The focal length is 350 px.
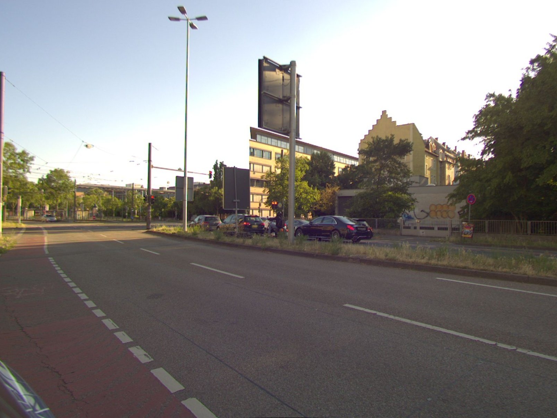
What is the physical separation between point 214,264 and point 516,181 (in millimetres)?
19384

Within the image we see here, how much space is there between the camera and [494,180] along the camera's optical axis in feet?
67.7

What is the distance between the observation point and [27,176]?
48.4 meters

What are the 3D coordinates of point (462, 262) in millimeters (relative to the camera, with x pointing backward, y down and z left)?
(-8816, 1327, -4756)

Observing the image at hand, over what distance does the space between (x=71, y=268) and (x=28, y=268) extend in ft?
4.33

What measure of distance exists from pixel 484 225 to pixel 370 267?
20280 millimetres

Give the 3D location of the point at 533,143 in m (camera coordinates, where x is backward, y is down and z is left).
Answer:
(-21.29, -3.98, -15.97)

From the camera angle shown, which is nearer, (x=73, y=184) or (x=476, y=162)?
(x=476, y=162)

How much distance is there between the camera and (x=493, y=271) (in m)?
7.66

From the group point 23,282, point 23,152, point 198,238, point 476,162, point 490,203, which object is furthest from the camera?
point 23,152

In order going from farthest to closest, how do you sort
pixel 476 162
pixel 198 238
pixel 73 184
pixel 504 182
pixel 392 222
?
pixel 73 184 > pixel 392 222 > pixel 476 162 > pixel 504 182 > pixel 198 238

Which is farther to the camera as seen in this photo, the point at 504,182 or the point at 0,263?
the point at 504,182

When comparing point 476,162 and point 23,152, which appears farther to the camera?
point 23,152

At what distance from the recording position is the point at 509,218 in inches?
1009

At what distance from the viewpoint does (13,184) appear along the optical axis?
47.3 meters

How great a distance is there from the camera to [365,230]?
19.1 m

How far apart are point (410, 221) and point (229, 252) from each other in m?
31.4

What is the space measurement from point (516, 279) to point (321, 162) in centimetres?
4974

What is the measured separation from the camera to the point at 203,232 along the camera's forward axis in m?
22.2

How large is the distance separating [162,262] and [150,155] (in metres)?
24.4

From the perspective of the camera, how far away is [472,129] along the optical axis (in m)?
24.6

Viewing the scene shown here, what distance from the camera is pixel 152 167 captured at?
33284 millimetres

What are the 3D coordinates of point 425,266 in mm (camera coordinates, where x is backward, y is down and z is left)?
(-8579, 1399, -3687)
